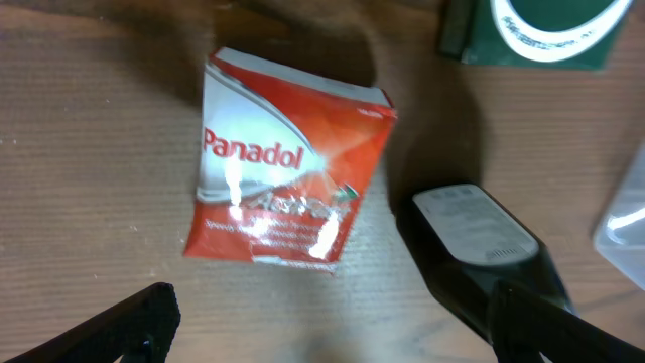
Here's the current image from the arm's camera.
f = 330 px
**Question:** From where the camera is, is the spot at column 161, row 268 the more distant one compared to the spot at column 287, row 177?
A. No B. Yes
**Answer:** B

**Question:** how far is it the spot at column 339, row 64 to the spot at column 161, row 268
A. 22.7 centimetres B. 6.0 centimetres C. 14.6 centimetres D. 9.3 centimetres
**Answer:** C

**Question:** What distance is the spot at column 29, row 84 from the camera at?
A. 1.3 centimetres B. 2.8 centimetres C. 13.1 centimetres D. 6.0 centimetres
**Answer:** C

